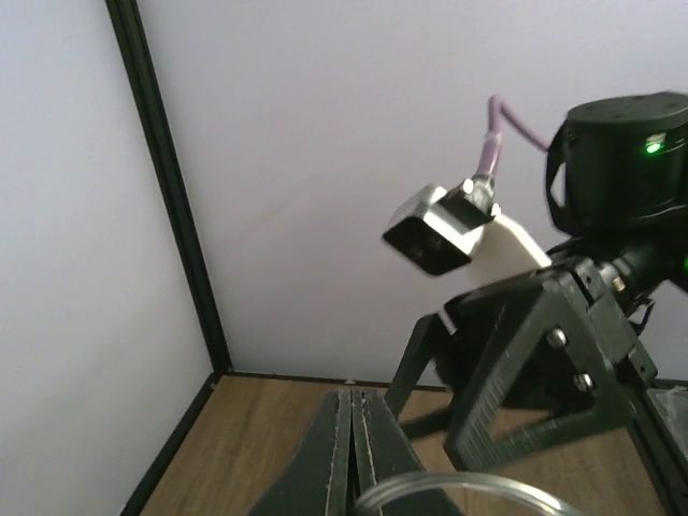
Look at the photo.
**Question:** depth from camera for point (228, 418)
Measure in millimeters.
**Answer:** 734 millimeters

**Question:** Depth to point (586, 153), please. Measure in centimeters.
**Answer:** 22.7 centimeters

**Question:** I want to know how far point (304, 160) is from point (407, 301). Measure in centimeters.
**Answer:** 30.1 centimeters

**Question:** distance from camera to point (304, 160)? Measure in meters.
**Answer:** 0.664 meters

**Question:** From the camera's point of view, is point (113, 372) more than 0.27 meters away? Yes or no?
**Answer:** yes

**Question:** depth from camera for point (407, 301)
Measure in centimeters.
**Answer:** 75.0 centimeters

